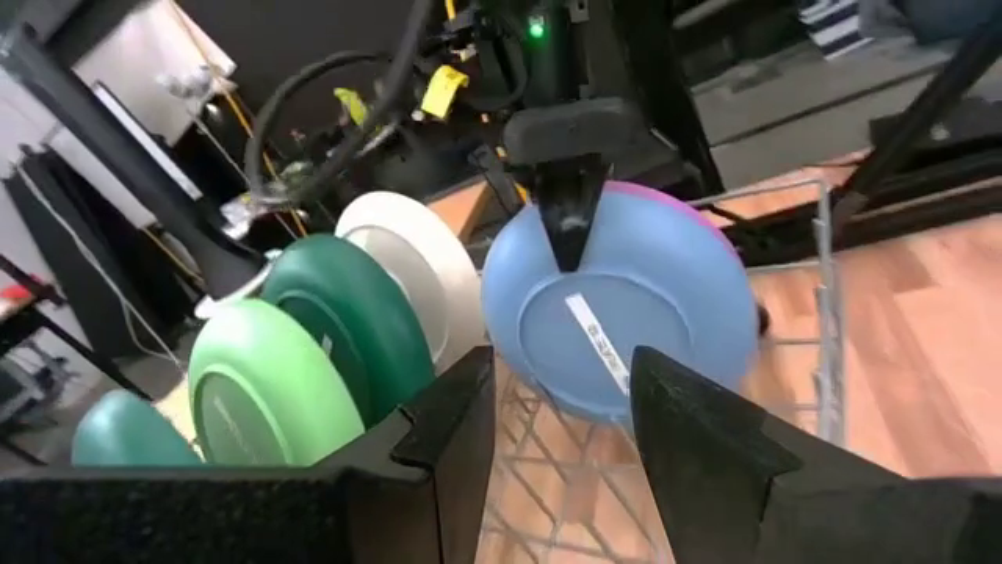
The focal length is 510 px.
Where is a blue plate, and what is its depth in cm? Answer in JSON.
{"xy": [655, 292], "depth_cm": 30.5}
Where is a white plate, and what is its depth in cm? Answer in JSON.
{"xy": [387, 221], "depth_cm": 50.4}
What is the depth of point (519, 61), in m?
0.265
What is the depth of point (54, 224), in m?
3.098
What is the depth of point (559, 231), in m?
0.294
